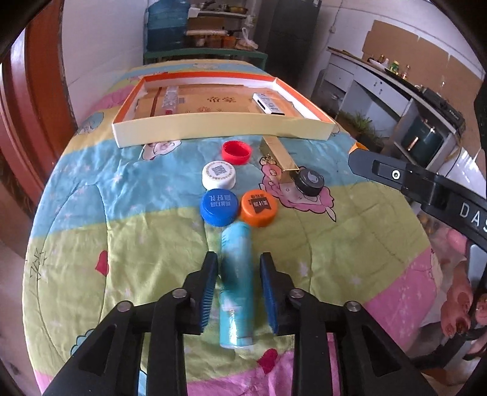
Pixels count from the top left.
[request] Someone faces the lens and wants the red cap at pixel (236, 152). Starting from the black cap at pixel (310, 182), which way should they reach, their left or right?
[reply] Right.
[request] Poking the blue cap at pixel (218, 207) so it drifts away from the black cap at pixel (310, 182): left or right side, as the camera sees it?
[reply] Right.
